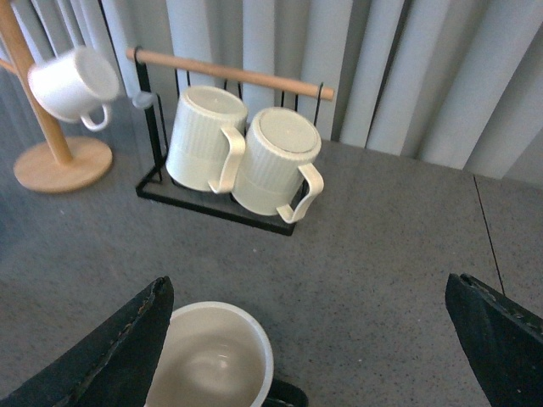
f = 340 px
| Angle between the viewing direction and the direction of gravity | 48° |
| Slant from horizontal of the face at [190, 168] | 83° |
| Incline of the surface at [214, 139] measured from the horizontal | 84° |
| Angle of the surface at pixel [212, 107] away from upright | 74° |
